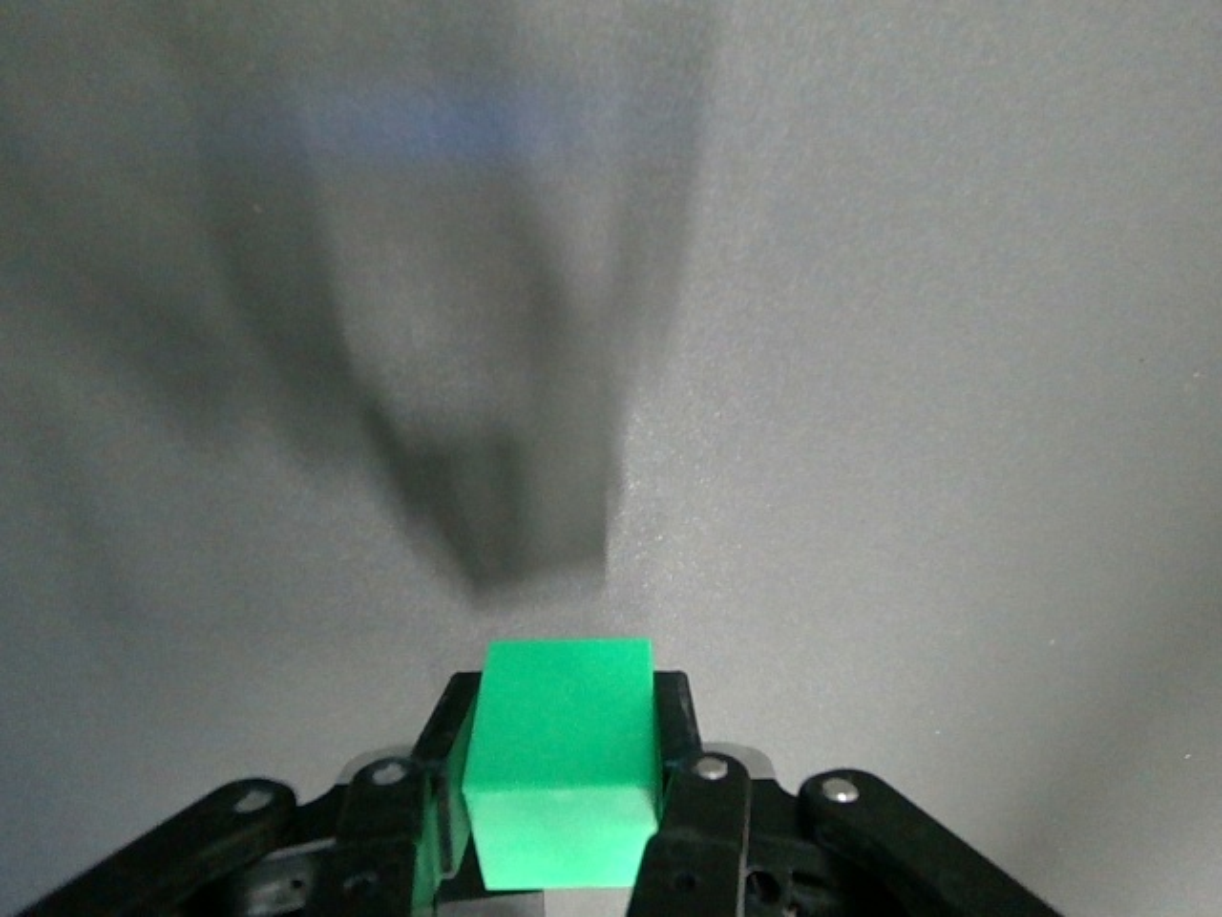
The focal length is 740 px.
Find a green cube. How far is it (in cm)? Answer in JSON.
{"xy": [562, 759], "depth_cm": 13.1}
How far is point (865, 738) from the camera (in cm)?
24.1
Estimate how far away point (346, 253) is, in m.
0.136
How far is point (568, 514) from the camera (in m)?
0.175
